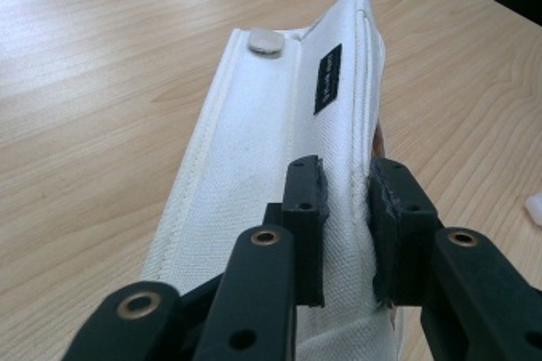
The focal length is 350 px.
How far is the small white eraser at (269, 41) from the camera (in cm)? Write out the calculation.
True size ~ 2.5 cm
Edges: (248, 41), (283, 41)
Size in the image = 283 - 248 = 35 px
Distance = focal length * true size / size in the image = 350 * 2.5 / 35 = 25.0 cm
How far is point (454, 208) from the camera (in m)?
0.230
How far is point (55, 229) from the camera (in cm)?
16.1
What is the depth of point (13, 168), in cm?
17.3
